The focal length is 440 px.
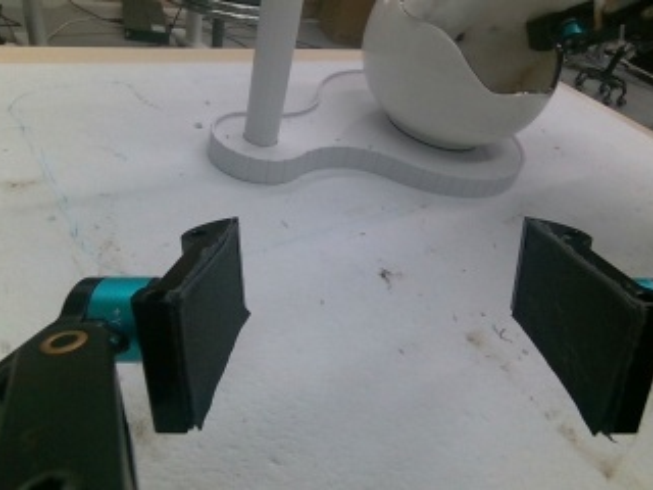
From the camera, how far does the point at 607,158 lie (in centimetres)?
42.5

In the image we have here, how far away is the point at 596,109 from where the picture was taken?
55.1cm

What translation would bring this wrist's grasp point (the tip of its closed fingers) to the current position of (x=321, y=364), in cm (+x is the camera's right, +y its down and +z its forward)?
(-1.5, 3.9, 6.0)

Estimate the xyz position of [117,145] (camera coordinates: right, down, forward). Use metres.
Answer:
(-0.115, -0.055, 0.248)

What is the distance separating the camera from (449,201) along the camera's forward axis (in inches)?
11.39

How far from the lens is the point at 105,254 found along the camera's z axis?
189mm

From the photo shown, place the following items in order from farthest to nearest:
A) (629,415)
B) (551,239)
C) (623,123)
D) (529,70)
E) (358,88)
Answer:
(623,123)
(358,88)
(529,70)
(551,239)
(629,415)

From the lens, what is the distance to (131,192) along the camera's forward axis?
0.725ft

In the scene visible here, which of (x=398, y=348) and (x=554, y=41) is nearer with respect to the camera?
(x=398, y=348)

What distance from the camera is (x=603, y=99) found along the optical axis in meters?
2.966

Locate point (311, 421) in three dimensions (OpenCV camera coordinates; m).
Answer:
(-0.005, 0.062, 0.155)

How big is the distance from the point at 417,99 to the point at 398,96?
14 millimetres

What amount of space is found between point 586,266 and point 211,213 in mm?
179

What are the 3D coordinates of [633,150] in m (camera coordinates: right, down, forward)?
(0.331, -0.102, 0.463)

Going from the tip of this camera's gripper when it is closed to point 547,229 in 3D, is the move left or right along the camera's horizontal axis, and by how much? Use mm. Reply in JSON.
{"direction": "right", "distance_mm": 36}

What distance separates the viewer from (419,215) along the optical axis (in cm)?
26.8

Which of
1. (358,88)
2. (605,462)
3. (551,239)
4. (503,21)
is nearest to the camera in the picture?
(551,239)

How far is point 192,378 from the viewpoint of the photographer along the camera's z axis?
0.077m

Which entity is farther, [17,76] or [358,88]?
[358,88]

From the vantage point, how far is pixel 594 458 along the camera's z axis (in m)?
0.170

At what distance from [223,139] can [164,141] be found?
3.7 centimetres

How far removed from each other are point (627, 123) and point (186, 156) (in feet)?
1.778

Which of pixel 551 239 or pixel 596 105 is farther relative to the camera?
pixel 596 105

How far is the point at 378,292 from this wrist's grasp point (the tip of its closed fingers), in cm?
9.9

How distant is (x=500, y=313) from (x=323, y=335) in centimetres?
9.6

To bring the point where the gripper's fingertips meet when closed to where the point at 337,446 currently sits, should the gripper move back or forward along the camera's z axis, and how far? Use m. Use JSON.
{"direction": "forward", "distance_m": 0.037}

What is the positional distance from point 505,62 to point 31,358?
1.060 ft
